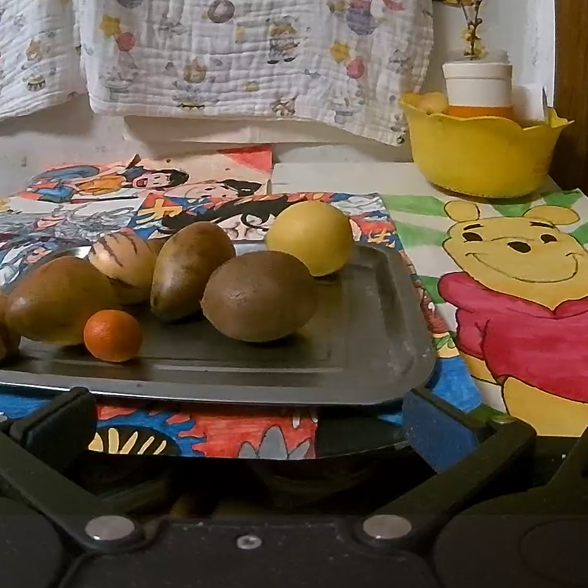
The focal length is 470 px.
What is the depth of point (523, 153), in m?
0.416
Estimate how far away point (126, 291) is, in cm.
30.5
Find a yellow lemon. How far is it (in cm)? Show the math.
Location: (312, 231)
Edge pixels: (280, 215), (349, 256)
Apparent size = sqrt((349 - 280)**2 + (256 - 215)**2) = 80 px
Actual size ~ 5.8 cm
Depth = focal length * actual size / apparent size = 470 * 5.8 / 80 = 34.1 cm
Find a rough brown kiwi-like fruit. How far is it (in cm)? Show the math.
Location: (263, 294)
Edge pixels: (205, 315), (313, 279)
Apparent size = sqrt((313 - 205)**2 + (315 - 279)**2) = 114 px
Actual size ~ 6.5 cm
Depth = focal length * actual size / apparent size = 470 * 6.5 / 114 = 26.8 cm
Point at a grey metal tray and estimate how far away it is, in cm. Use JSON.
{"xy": [365, 348], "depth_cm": 25.9}
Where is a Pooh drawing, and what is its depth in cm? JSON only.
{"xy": [576, 345], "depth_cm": 24.9}
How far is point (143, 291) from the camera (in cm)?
31.0
